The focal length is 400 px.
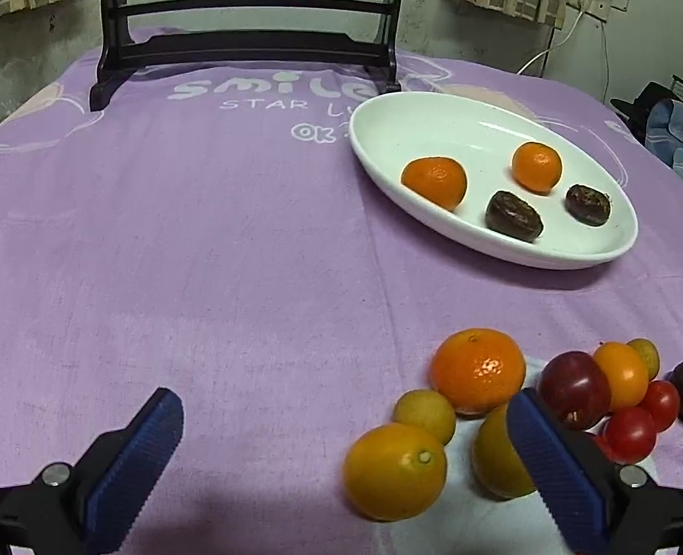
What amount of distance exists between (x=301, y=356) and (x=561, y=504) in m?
0.134

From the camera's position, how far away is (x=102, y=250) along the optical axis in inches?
8.36

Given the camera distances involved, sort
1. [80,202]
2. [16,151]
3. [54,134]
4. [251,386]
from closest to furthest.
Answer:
1. [251,386]
2. [80,202]
3. [16,151]
4. [54,134]

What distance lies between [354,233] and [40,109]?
1.288ft

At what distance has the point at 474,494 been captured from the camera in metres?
0.146

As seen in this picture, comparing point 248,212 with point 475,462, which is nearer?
point 475,462

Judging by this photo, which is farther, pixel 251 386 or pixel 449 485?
pixel 251 386

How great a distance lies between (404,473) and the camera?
0.390ft

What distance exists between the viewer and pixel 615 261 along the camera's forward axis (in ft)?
0.899

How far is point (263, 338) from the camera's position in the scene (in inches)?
7.45

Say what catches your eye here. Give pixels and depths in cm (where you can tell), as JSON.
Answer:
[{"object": "dark red plum", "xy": [573, 390], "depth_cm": 15.4}, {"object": "white oval plate", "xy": [592, 246]}, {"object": "purple cloth", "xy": [145, 254], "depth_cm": 21.6}]

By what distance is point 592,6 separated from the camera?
0.864 meters

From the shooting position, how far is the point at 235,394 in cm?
16.7

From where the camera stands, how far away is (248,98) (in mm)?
374

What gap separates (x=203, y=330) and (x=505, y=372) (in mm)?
140

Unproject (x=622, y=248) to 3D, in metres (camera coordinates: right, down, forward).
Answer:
(0.191, -0.019, 0.227)

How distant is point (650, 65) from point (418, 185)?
147.0cm

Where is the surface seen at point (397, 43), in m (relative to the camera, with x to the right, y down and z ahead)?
(0.158, -0.656, 0.990)
